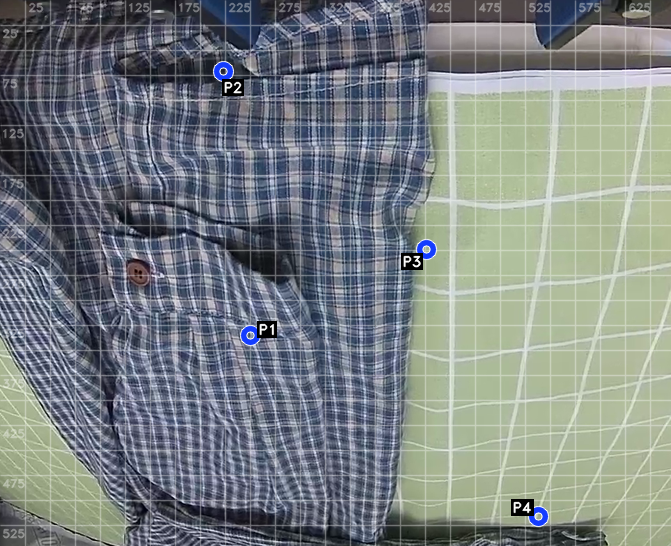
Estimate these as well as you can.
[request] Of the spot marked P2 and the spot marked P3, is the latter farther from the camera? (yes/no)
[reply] Yes
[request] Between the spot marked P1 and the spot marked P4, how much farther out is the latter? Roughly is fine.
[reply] Depth difference is 15 cm.
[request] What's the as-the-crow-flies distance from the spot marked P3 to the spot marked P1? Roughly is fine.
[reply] They're about 9 cm apart.
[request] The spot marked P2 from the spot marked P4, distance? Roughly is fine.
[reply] It's about 42 cm.
